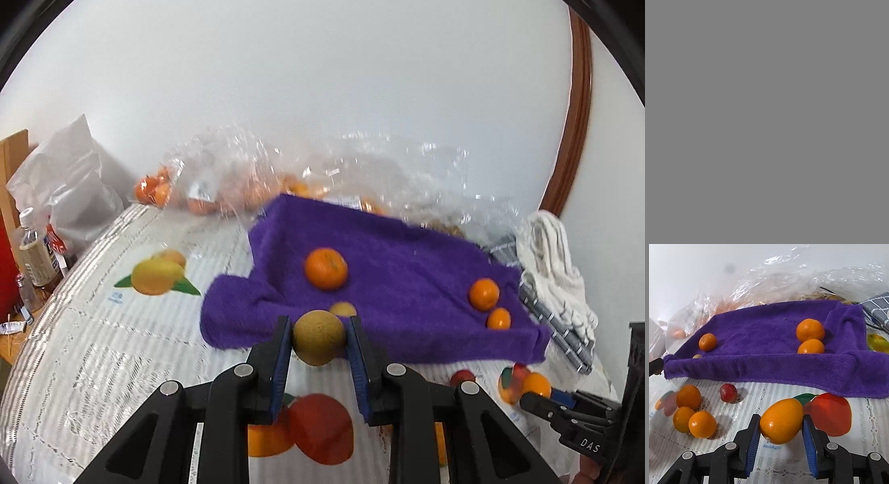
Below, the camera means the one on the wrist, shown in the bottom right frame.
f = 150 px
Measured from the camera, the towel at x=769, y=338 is 10.4in away.
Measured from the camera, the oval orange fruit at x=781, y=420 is 3.8in away.
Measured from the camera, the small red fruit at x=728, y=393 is 6.6in away.
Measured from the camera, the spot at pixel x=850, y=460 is 2.1in away.
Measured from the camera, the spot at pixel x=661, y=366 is 7.2in away.
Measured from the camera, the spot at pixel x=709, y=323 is 14.5in away.
